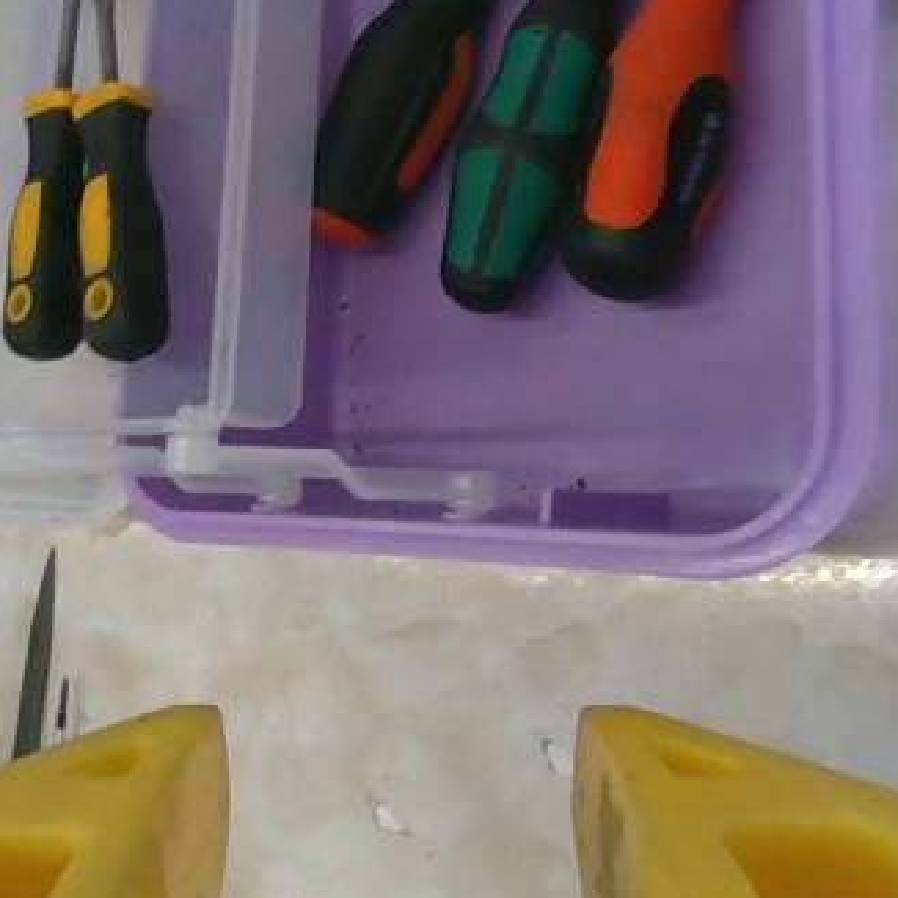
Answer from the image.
Determine the displacement, expressed in the gripper frame, that brings the fingertips to the purple box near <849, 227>. Answer in cm. Leave out the unit. Use signs: + is right and up and forward.
Answer:
(6.4, 2.1, 7.7)
In 3D, how far are the fingertips from the black handle near <400, 50> (cm)? Leave out the unit.
Answer:
19.9
left/right + up/down from the tool axis to the orange-and-black handle near <670, 37>
Answer in cm. Leave out the unit. Positive means right and up.
Answer:
(5.7, 3.4)
Is the target, the green-and-black handle near <541, 92>, left or right of where the fingers are?
Answer:
right
Robot, how far forward along the approach axis is the orange-and-black handle near <670, 37> from your fingertips (cm)? Leave out the unit.
Answer:
16.0
What's the forward offset of the green-and-black handle near <541, 92> from the fingertips along the tool axis (cm)? Leave out the unit.
Answer:
17.0
To aim straight at the green-and-black handle near <541, 92>, how far up or down in the gripper's frame should the gripper travel (cm)? Leave out the unit. Count up as positive.
Answer:
2.0
